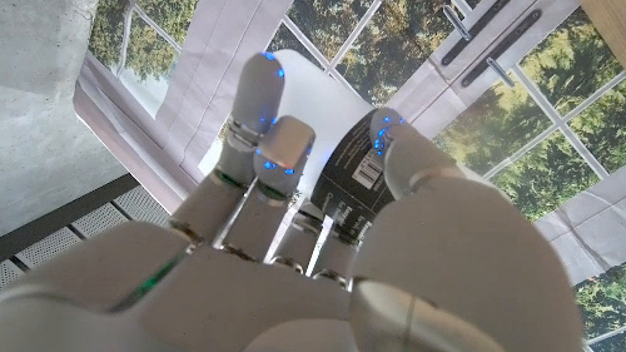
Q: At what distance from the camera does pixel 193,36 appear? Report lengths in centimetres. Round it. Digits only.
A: 61
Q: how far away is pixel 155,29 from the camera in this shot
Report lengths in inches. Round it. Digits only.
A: 25
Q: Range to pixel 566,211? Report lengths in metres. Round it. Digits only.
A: 0.47
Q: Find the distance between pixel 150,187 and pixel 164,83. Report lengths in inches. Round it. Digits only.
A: 11
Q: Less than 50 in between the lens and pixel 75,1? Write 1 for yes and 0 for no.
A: 1
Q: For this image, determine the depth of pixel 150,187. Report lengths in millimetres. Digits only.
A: 788
